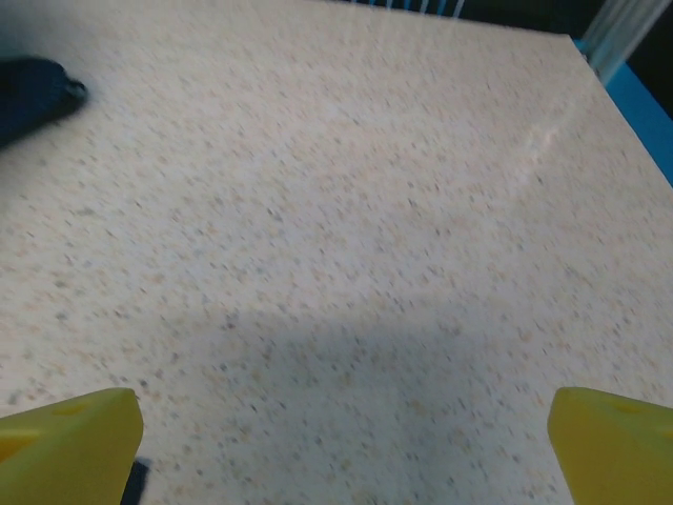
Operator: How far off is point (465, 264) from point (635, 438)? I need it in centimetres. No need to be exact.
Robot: Approx. 17 centimetres
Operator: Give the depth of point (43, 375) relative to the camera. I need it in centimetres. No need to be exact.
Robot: Approx. 17 centimetres
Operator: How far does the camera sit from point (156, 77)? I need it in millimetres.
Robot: Approx. 288 millimetres
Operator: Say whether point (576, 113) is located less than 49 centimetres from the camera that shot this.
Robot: Yes
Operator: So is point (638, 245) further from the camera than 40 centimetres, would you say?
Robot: No
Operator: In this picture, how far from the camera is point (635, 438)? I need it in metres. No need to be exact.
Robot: Approx. 0.07 metres
